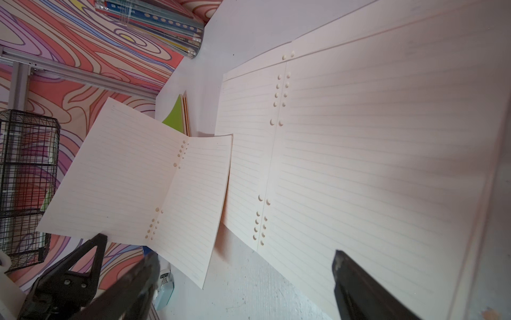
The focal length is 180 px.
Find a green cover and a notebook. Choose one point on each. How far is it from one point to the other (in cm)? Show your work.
Green cover: at (173, 120), depth ≈ 49.4 cm
Notebook: at (141, 190), depth ≈ 33.0 cm
Difference in the image plane ≈ 15.4 cm
Depth difference = 49.4 - 33.0 = 16.4 cm
Total distance = sqrt(difference in the image plane^2 + depth difference^2) = sqrt(15.4^2 + 16.4^2) = 22.5 cm
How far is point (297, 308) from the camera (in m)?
0.177
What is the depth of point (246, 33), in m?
0.281
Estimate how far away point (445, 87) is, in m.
0.109
